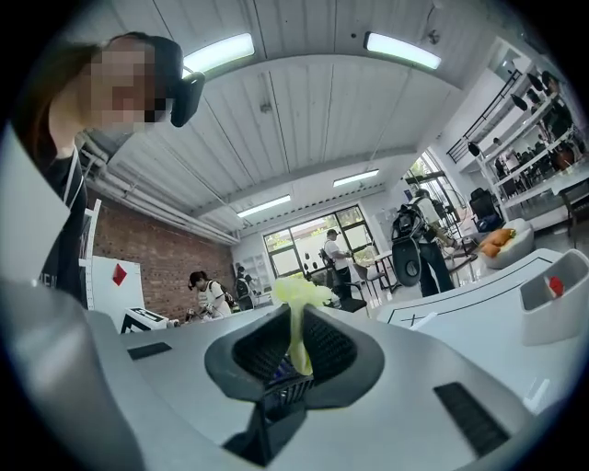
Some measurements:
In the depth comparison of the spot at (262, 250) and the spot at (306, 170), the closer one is the spot at (306, 170).
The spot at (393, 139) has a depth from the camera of 2.2 metres.
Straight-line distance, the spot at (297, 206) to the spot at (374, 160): 2.4 metres.
